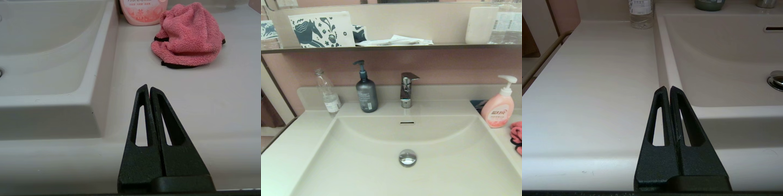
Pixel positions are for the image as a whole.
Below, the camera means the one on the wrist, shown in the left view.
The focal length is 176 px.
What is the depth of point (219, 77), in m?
0.282
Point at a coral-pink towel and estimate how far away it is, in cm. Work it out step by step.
Pixel: (187, 35)
Edges: (157, 56), (215, 19)
Apparent span = sqrt((215 - 157)**2 + (56 - 19)**2) = 69 px
Real span ~ 12.1 cm
Depth = focal length * real span / apparent span = 176 * 12.1 / 69 = 30.9 cm
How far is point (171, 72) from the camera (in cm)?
29.3
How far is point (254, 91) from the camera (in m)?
0.259
